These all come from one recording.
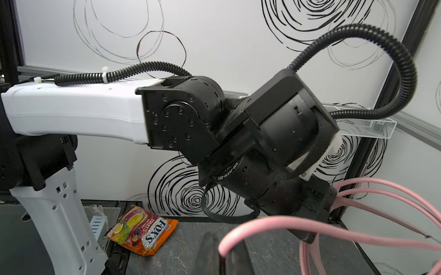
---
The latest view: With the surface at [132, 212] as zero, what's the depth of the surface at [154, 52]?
Around -4.9 inches.
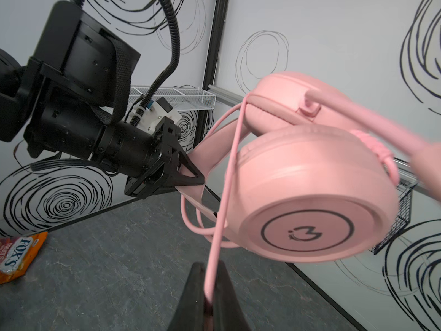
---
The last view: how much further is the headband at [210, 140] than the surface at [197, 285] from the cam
Around 8.1 inches.
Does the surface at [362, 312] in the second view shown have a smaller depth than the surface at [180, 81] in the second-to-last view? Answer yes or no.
No.
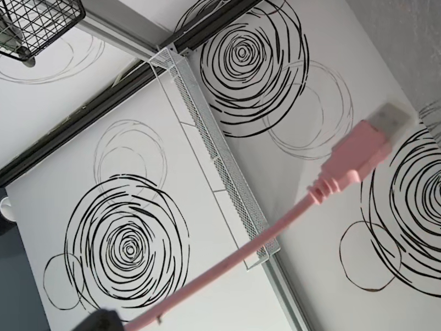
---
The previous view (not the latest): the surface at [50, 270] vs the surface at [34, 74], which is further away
The surface at [50, 270].
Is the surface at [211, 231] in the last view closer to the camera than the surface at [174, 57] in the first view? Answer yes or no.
No.
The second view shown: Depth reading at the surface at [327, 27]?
Around 19.4 inches.
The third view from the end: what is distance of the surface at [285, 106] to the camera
Around 7.3 inches.
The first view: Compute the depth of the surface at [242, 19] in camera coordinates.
Around 21.1 inches.
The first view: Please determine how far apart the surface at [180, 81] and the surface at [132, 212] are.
Around 22.1 inches.
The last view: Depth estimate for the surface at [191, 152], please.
Around 34.0 inches.
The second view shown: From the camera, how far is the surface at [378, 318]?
Around 21.7 inches.
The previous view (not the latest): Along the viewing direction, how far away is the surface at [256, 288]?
Around 22.1 inches.
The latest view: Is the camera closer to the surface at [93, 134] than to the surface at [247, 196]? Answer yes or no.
No.
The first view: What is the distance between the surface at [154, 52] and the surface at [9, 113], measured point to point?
Around 14.1 inches.
